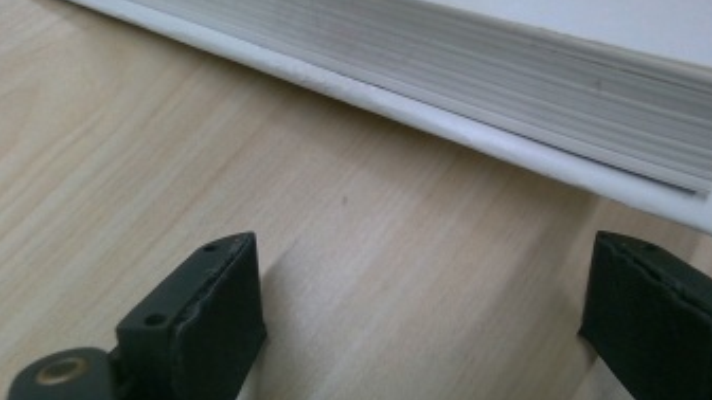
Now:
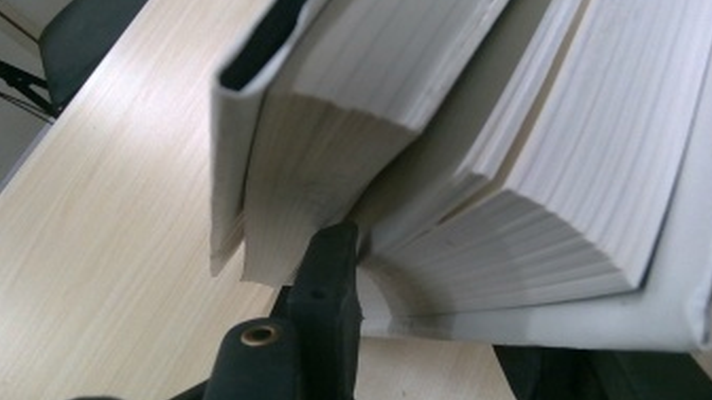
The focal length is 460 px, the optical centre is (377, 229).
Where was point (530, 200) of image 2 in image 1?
moved
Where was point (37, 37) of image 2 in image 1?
out of view
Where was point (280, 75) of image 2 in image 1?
out of view
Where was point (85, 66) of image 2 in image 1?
out of view
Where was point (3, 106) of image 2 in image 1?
out of view
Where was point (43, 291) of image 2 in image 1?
out of view
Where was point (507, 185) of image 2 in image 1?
moved
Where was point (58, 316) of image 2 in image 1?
out of view
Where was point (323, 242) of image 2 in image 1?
on the gripper
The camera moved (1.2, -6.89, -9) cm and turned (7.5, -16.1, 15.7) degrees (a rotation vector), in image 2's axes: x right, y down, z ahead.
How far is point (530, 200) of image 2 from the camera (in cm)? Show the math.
In image 1: it moved, so can't triangulate
Estimated depth ~ 6.1 cm
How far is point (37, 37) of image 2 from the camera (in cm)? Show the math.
In image 1: out of view, so can't triangulate
Estimated depth ~ 112.7 cm
